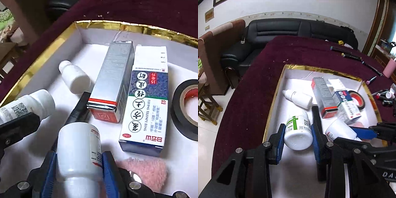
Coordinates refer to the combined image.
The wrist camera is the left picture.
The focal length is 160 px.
Given the pink puff at (146, 170) and the black pen at (79, 109), return the one farther from the camera. the black pen
How far are the black pen at (79, 109) and the small dropper bottle at (74, 76) from each other? No need to be exact. Say it as you would aloud. four centimetres
What's the range from the camera to the small dropper bottle at (74, 76)? No need to be exact. Say it as you would aloud. sixteen centimetres
